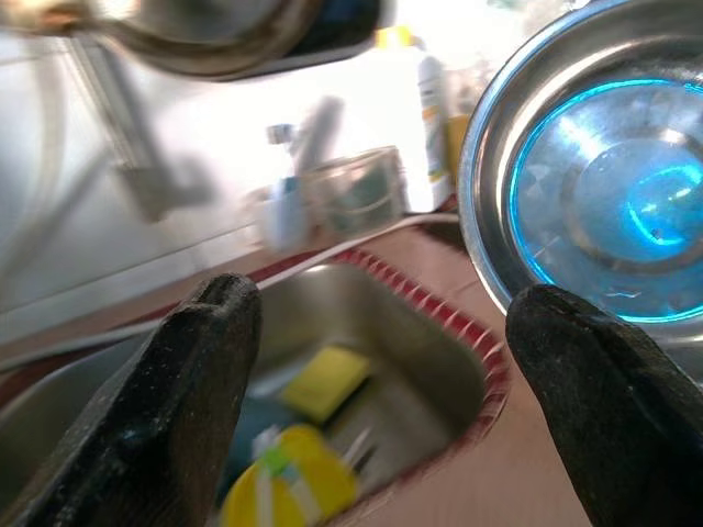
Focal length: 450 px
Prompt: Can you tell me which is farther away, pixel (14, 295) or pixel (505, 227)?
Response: pixel (14, 295)

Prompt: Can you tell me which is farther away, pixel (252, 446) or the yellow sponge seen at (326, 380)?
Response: yellow sponge seen at (326, 380)

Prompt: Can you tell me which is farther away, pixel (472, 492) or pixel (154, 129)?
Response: pixel (154, 129)

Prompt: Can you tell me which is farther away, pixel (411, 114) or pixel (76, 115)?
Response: pixel (411, 114)

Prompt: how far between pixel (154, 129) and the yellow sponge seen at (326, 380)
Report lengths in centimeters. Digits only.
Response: 35.1

